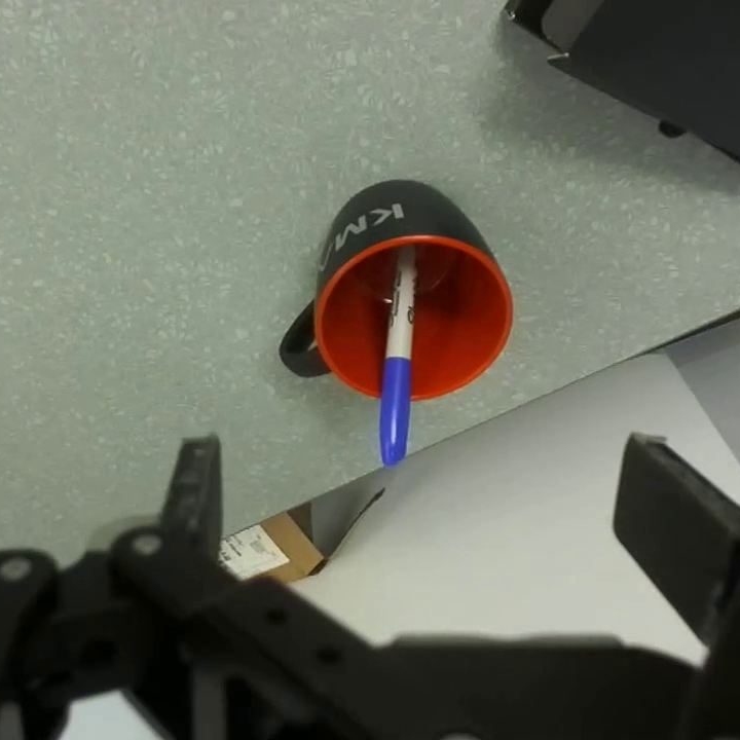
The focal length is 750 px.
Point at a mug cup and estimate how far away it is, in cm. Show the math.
Location: (473, 324)
Endpoints: (318, 261), (505, 340)
Apparent size = sqrt((505 - 318)^2 + (340 - 261)^2) = 203 px
True size: about 9.3 cm
Distance from the camera = focal length * true size / apparent size = 750 * 9.3 / 203 = 34.4 cm
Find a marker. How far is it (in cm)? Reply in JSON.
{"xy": [397, 356], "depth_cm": 35.5}
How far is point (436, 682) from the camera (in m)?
0.087
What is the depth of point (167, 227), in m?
0.412
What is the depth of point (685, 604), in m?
0.134
